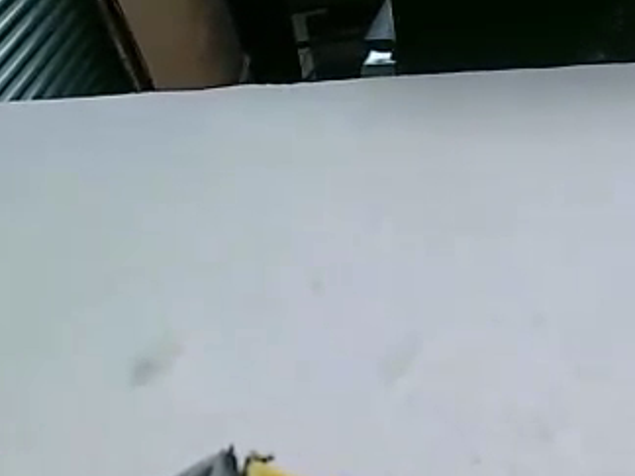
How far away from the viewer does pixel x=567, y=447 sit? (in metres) 0.263 metres.
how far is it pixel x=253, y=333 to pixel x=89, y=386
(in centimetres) 6.5 centimetres.
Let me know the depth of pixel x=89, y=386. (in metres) 0.326 metres.
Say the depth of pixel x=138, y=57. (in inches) 49.4 inches.
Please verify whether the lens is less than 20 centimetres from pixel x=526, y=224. No.
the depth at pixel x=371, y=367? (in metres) 0.308 metres.
